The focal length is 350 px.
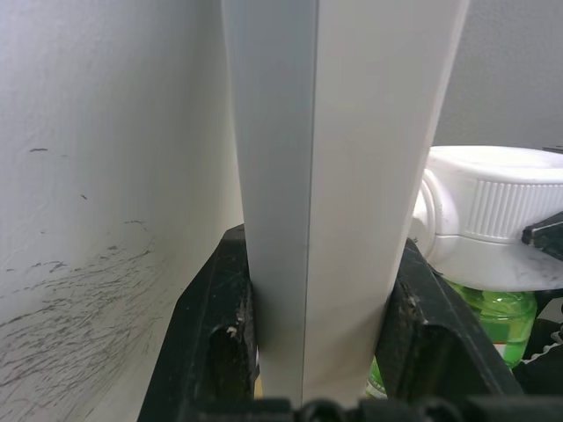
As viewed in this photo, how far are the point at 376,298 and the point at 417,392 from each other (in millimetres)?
18

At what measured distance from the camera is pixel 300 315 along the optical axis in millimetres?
65

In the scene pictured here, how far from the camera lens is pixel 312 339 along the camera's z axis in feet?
0.226

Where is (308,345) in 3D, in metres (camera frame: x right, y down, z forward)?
(0.005, 0.028, 0.070)

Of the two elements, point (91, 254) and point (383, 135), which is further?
point (91, 254)

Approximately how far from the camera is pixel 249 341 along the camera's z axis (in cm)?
6.4

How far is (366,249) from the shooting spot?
5.9 cm

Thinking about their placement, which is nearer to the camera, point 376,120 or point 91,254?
point 376,120

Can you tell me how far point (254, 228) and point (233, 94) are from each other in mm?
22

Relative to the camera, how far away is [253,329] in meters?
0.069

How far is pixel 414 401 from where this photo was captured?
61 mm

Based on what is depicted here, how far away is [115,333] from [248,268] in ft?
0.223

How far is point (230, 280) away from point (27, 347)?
2.16 inches

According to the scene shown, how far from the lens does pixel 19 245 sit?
0.072 m

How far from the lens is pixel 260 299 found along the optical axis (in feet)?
0.222

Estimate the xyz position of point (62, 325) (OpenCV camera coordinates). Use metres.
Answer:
(-0.057, 0.030, 0.088)

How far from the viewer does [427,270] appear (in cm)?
6.9

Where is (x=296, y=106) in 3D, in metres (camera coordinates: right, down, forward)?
(0.002, -0.015, 0.050)

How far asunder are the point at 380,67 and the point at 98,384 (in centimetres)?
11.8

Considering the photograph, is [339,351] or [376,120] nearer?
[376,120]

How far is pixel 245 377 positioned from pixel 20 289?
53 mm
